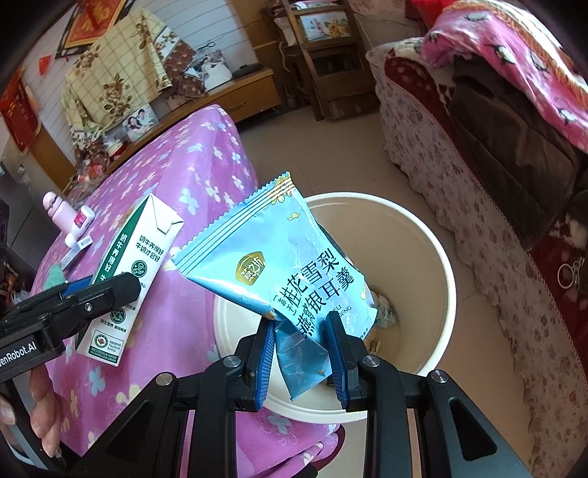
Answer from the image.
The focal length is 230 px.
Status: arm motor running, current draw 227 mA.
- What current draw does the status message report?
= 227 mA
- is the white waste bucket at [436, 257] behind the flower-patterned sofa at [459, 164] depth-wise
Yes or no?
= no
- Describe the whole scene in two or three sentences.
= Two black grippers are at work in a lived-in room, one holding a light blue packet over a round white bin and the other holding a drink carton. A table with a purple-pink flowered cloth is on the left, and a seat with patterned covers is on the right. Behind them are a wooden cabinet with things piled on it and a tiled floor.
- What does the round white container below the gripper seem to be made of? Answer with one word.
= Plastic
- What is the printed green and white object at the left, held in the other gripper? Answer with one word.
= Carton
